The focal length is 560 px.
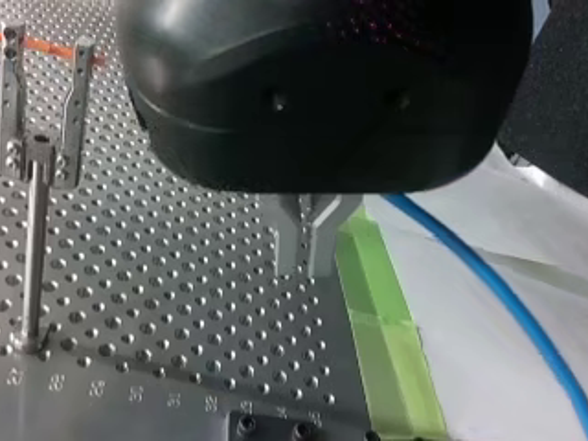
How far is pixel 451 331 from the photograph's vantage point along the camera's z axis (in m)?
0.41

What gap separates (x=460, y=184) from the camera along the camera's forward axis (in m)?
0.66

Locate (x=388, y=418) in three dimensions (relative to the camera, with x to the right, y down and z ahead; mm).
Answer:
(56, 116, 329)

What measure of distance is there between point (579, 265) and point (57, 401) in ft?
1.67

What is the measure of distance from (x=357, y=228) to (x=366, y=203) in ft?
0.16

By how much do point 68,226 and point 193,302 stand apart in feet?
0.34

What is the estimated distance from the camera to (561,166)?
0.77 meters

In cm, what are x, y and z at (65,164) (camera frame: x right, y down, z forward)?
(-9.4, -2.3, 22.6)

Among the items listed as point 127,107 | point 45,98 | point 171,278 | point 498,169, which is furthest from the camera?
point 498,169

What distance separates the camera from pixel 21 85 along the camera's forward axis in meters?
0.21

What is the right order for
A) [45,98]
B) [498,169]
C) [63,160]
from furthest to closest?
[498,169] > [45,98] > [63,160]

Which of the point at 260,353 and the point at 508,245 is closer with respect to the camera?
the point at 260,353

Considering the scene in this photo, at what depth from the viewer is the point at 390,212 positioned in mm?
527

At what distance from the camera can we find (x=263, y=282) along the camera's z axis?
38.8cm

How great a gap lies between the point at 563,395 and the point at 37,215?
361 mm

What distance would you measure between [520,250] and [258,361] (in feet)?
1.09

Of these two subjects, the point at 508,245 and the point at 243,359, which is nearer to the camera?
the point at 243,359

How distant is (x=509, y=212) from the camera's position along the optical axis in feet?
2.10

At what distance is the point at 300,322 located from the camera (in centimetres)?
36.8

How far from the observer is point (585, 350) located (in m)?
0.46

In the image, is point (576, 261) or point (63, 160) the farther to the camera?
point (576, 261)

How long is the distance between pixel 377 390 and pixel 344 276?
102mm

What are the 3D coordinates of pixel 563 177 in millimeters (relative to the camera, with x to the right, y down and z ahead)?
(358, -57, 772)
